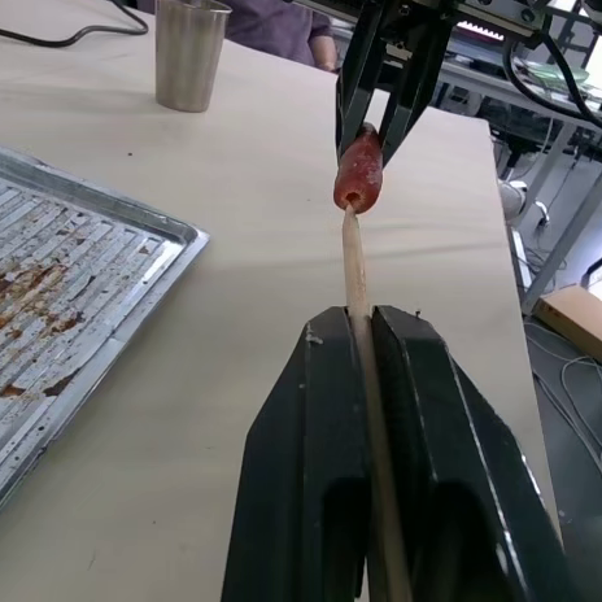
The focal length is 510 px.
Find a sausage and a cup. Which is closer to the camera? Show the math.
Sausage: pixel (357, 187), depth ≈ 16.0 cm
Cup: pixel (190, 21), depth ≈ 39.7 cm
Depths: 16.0 < 39.7
Answer: sausage
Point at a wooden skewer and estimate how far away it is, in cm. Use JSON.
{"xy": [389, 549], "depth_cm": 6.4}
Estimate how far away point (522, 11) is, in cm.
19.4
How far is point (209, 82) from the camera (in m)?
0.444
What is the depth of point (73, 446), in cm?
16.1
